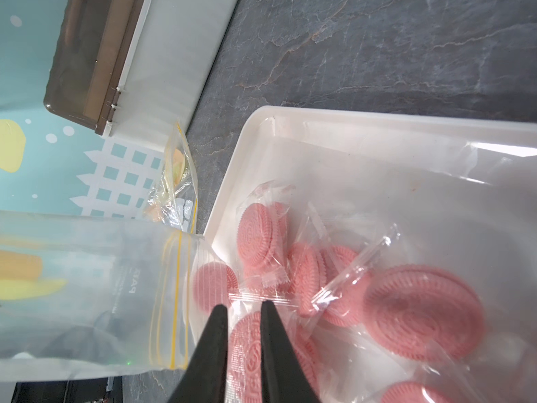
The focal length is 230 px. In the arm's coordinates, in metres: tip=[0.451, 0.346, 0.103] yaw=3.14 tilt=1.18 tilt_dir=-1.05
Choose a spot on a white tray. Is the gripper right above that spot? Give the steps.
White tray: pixel (470, 182)
Going straight down, the gripper lands at: (330, 320)
Gap right in the picture ≈ 0.078 m
Gap up in the picture ≈ 0.057 m
Picture right, in the arm's axes = (cos(yaw), sin(yaw)) = (cos(3.14), sin(3.14)) = (-1.000, 0.002)
Picture up, in the arm's axes = (-sin(yaw), cos(yaw)) = (-0.002, -1.000)
Move = gap right × picture right + gap up × picture up = 0.078 × (-1.000, 0.002) + 0.057 × (-0.002, -1.000) = (-0.078, -0.057) m
Target = tip + move = (0.451, 0.346) + (-0.078, -0.057) = (0.373, 0.289) m
Distance to move = √((-0.078)² + (-0.057)²) = 0.097 m
Lined up (within 0.02 m)? 0.097 ≥ 0.02, so no
